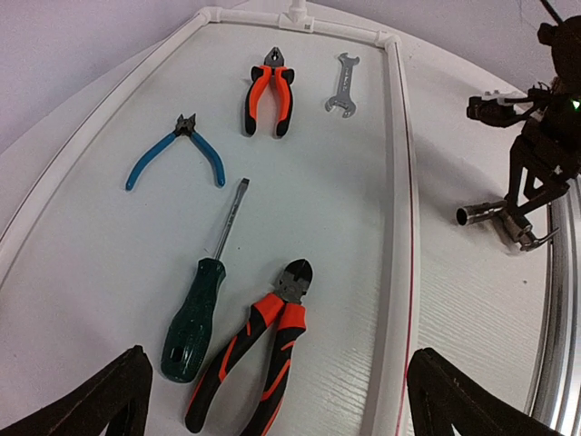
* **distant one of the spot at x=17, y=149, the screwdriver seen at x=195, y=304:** the spot at x=17, y=149
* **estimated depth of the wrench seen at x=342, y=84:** 42.1 centimetres
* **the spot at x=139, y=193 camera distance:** 29.5 centimetres
